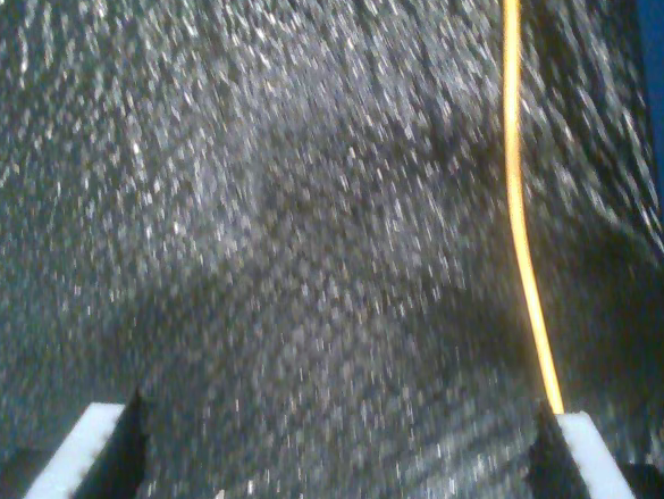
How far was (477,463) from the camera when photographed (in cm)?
32.5

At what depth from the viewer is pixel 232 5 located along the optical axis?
0.33 metres

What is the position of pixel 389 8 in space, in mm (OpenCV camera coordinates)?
(28, -115, 330)

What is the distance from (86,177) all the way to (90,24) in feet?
0.24

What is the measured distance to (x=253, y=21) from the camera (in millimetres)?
329

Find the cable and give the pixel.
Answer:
[518,205]

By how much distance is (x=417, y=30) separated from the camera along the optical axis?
330 mm

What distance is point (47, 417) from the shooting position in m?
0.32

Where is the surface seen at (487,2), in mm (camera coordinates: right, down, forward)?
(74, -117, 330)

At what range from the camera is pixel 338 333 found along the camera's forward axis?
32.7 centimetres

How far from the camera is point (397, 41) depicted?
0.33 m

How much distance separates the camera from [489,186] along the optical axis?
0.33 meters

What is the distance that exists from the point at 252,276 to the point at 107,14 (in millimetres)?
141

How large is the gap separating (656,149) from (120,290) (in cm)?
26.4

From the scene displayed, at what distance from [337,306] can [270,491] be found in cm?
9.1
